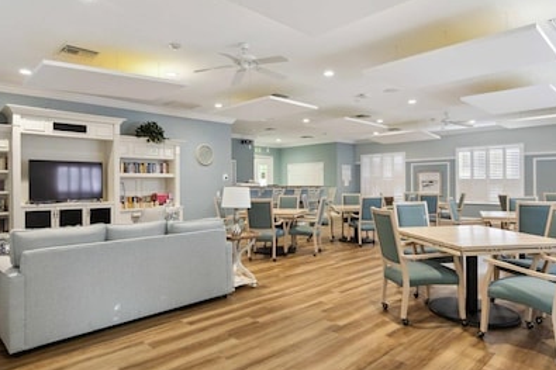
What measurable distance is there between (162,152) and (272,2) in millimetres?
5352

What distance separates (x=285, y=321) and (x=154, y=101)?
5335 mm

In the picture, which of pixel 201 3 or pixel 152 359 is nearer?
pixel 152 359

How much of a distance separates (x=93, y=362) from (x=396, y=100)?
6.54 m

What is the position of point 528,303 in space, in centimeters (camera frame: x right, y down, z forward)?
(175, 83, 279)

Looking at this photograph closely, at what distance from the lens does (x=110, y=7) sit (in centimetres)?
349

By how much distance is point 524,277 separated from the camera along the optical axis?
3116mm

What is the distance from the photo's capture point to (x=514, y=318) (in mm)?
3411

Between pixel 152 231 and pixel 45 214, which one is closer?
pixel 152 231

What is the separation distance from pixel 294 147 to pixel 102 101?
881 cm

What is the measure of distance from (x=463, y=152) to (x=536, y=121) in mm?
2789

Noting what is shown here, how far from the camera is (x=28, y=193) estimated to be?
242 inches

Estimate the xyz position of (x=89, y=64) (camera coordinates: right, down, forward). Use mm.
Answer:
(-2484, -1593, 5095)

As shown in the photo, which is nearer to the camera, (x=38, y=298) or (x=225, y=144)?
(x=38, y=298)

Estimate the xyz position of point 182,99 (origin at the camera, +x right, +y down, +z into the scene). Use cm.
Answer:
(-174, -156, 706)

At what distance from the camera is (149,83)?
16.4 ft

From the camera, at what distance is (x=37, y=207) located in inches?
236

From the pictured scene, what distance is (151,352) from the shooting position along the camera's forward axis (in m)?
2.77

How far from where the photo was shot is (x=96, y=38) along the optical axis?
4.26m

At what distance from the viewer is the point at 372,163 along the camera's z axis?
44.4ft

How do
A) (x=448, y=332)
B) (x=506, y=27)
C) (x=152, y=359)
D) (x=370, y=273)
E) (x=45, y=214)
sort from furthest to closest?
(x=45, y=214) → (x=370, y=273) → (x=506, y=27) → (x=448, y=332) → (x=152, y=359)

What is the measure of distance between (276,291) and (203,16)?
2.92 meters

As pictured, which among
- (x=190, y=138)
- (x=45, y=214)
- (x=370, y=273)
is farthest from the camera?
(x=190, y=138)
